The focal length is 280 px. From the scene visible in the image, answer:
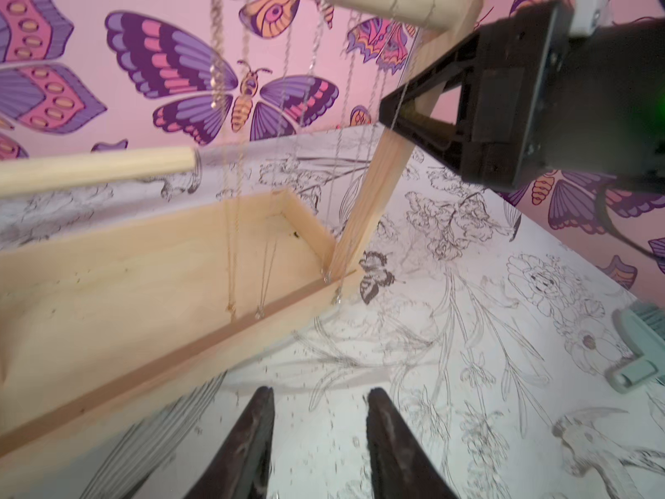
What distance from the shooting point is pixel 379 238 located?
39.7cm

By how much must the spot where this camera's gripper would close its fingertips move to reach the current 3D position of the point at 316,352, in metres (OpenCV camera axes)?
(-0.013, 0.044, 0.174)

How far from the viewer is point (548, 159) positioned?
13.3 cm

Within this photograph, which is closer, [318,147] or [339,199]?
[339,199]

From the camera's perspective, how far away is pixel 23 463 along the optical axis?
158mm

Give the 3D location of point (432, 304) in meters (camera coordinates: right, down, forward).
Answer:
(0.119, 0.062, 0.343)

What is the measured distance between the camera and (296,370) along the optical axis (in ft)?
0.84

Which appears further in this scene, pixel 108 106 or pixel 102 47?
pixel 108 106

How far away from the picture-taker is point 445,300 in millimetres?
352

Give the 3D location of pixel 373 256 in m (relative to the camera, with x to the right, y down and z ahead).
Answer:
(0.053, 0.008, 0.370)

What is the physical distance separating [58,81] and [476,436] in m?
0.56

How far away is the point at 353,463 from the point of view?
0.730 feet

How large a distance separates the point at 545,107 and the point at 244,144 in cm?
42.9

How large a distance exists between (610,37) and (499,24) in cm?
4.1

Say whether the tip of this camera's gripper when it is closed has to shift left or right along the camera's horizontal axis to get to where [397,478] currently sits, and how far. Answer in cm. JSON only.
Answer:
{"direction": "right", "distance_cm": 1.8}

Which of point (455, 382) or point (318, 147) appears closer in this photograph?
point (455, 382)

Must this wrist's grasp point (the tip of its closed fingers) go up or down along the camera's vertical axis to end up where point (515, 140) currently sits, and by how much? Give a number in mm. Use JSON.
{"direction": "up", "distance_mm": 92}

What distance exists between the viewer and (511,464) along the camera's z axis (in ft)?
0.83

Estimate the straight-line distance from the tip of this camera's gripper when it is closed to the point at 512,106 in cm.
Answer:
13.3

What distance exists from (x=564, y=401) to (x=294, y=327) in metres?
0.29

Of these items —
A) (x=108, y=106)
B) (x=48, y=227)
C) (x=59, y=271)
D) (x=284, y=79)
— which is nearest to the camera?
(x=59, y=271)

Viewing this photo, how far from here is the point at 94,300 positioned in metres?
0.25

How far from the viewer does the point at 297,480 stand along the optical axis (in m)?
0.21

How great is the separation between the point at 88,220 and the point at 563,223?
0.71 meters

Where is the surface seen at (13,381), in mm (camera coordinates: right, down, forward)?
(-235, 91, 197)

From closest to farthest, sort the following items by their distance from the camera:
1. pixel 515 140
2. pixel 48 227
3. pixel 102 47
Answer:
1. pixel 515 140
2. pixel 48 227
3. pixel 102 47

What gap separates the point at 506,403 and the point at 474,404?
0.04m
